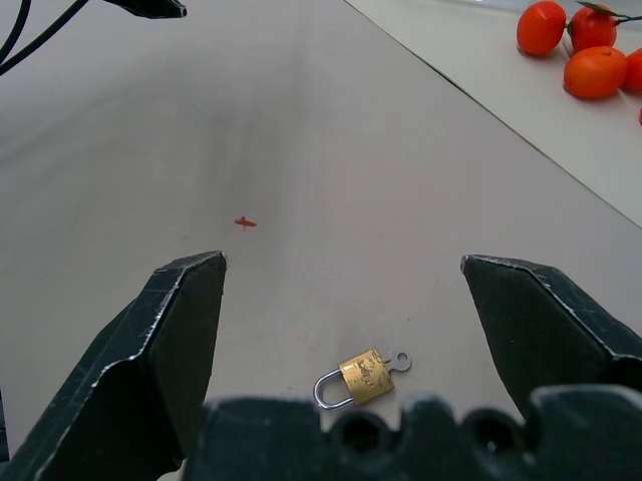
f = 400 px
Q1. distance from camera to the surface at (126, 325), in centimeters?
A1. Somewhere near 6.2 centimeters.

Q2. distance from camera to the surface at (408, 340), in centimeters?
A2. Somewhere near 20.5 centimeters.

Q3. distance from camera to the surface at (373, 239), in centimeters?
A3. Somewhere near 24.8 centimeters.

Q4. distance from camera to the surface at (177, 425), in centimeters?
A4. Somewhere near 6.4 centimeters.

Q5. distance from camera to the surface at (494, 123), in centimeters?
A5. Somewhere near 31.9 centimeters.

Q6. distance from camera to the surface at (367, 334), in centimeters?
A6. Somewhere near 20.9 centimeters.

